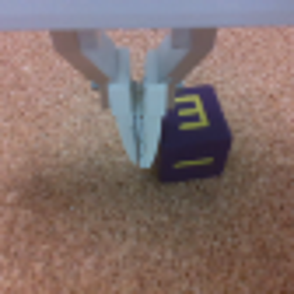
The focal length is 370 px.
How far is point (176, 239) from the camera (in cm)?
17.9
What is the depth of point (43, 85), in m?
0.244
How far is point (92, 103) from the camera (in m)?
0.234
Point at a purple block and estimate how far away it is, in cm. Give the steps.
Location: (197, 141)
Edge pixels: (194, 89), (194, 176)
Span in the image = 176 − 89 = 87 px
Actual span ≈ 4.4 cm
Distance from the camera = focal length × actual span ÷ span in the image = 370 × 4.4 ÷ 87 = 18.7 cm
